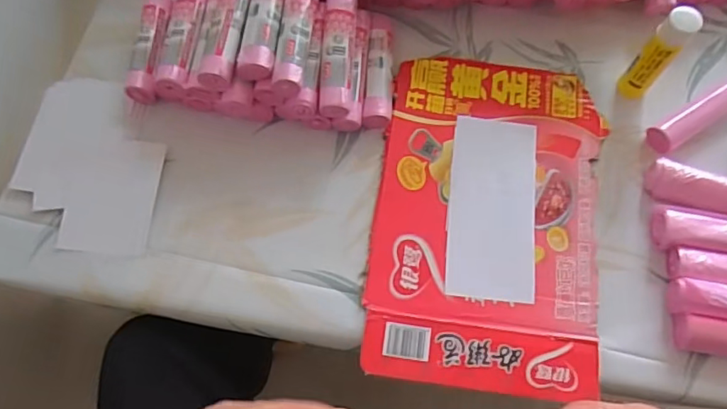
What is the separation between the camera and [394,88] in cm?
53.7

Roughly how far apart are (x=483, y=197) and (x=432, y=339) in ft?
0.46

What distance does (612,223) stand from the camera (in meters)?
0.49

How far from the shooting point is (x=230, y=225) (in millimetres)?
492

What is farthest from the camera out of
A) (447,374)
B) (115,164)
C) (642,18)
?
(642,18)

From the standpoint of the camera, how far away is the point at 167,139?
511 millimetres

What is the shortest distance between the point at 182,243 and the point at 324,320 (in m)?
0.14

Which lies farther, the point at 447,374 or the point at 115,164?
the point at 115,164

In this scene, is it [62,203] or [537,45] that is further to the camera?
[537,45]

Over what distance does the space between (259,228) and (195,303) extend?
3.34 inches

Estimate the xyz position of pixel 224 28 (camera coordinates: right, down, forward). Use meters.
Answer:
(-0.124, -0.156, 0.485)

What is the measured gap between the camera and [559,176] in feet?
1.67

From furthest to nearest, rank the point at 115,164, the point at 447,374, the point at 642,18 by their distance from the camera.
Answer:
the point at 642,18, the point at 115,164, the point at 447,374

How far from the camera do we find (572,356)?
0.45m

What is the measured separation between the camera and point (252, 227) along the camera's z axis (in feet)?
1.62

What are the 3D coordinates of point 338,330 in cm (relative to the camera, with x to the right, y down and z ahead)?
(-2.1, 10.7, 45.9)

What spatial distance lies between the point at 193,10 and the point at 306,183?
194 mm

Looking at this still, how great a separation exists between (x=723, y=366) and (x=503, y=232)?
21.1 cm

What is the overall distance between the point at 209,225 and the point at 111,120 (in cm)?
14.0

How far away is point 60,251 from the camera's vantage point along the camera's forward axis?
0.47 meters

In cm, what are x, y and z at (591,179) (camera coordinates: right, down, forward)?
(21.4, -2.3, 50.5)

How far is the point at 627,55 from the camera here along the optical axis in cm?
54.9

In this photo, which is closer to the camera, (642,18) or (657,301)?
(657,301)
